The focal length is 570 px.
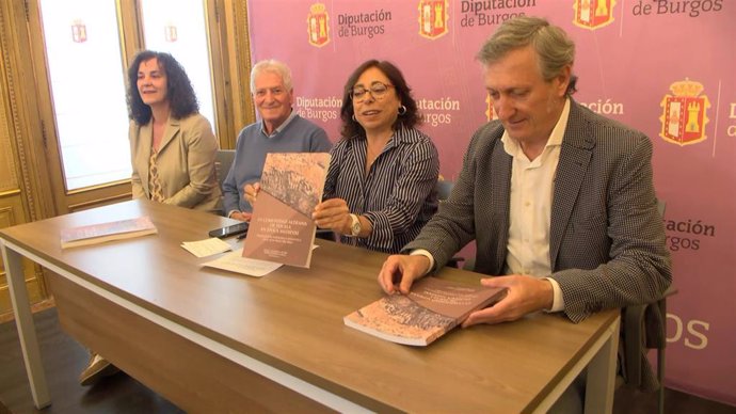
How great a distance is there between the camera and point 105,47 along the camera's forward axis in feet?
12.9

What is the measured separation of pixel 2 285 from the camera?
3484mm

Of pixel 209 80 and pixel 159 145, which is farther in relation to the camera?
pixel 209 80

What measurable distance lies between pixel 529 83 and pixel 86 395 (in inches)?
95.5

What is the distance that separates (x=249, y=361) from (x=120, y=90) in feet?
11.2

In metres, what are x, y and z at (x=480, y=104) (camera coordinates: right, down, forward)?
(0.57, -0.52, 2.86)

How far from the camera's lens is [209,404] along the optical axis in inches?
68.4

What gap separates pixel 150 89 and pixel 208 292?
6.13ft

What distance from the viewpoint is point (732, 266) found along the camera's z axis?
7.51 feet

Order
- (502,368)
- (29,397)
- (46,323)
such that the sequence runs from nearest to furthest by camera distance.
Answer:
1. (502,368)
2. (29,397)
3. (46,323)

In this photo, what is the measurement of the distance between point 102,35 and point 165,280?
2899mm

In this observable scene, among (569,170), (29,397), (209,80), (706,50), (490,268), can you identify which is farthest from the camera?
(209,80)

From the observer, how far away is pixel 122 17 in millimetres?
3959

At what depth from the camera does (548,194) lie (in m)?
1.63

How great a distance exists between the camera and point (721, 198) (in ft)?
7.40

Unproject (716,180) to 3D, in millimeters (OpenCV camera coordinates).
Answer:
(1382, -104, 2258)

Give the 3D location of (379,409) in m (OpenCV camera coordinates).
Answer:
(0.02, 0.36, 1.03)

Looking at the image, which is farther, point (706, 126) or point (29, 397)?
point (29, 397)

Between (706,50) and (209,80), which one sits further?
(209,80)

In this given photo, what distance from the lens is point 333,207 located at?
1.76 metres

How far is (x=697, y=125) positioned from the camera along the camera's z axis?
226 cm

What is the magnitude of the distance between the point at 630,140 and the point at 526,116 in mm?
275

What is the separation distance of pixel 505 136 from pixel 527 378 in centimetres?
85
